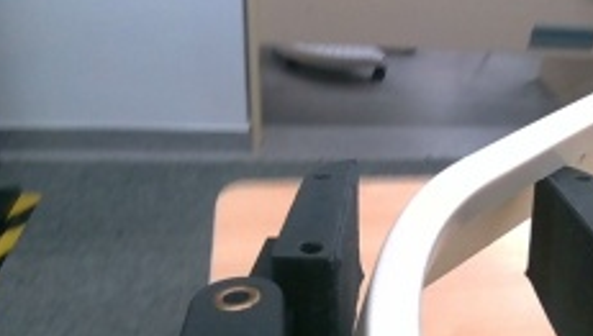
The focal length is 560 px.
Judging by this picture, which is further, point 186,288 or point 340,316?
point 186,288

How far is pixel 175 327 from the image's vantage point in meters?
1.151

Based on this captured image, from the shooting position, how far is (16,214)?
1442mm

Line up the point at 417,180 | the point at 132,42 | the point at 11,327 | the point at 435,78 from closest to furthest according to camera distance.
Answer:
the point at 417,180
the point at 11,327
the point at 132,42
the point at 435,78

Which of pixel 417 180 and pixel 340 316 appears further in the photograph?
pixel 417 180

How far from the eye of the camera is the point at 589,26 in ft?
4.986

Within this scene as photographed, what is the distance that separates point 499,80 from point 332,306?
2.289 m

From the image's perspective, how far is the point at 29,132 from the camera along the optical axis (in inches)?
63.60

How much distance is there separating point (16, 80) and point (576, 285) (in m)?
1.653

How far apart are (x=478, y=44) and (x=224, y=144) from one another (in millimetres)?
790

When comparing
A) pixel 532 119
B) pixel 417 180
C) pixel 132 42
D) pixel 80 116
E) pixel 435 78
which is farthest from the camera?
pixel 435 78

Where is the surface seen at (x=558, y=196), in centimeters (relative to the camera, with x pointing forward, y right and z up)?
(8.3, 4.1, -0.4)

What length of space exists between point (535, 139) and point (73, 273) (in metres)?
1.312

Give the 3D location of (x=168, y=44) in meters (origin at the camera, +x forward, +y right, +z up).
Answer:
(1.501, -0.318, 0.314)

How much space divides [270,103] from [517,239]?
5.066 ft

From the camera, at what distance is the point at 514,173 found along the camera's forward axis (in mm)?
88

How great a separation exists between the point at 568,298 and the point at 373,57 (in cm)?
206.4

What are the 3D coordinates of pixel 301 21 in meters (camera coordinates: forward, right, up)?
(1.511, 0.019, 0.390)

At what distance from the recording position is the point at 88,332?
3.757 ft

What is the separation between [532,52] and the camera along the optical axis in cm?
157.1

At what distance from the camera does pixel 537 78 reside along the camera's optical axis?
7.236ft

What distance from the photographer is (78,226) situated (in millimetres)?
1406
